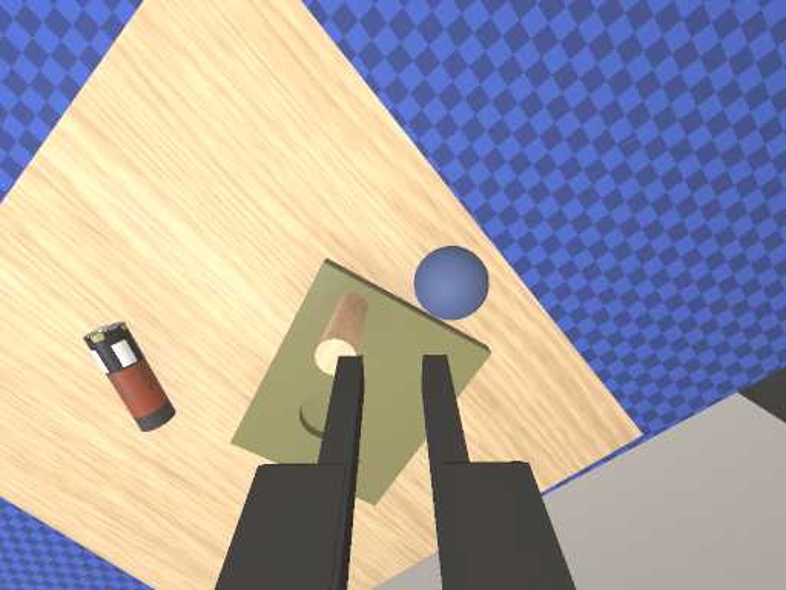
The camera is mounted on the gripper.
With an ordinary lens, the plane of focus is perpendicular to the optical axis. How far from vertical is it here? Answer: 71 degrees.
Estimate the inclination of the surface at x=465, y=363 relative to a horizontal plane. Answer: 0 degrees.
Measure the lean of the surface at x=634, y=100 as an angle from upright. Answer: 90 degrees.
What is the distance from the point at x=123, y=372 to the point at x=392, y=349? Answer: 163 millimetres.
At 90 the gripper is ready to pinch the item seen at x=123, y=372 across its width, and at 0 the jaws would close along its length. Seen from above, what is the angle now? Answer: 76 degrees.
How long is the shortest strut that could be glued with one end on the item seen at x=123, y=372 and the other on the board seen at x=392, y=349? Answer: 41 millimetres.
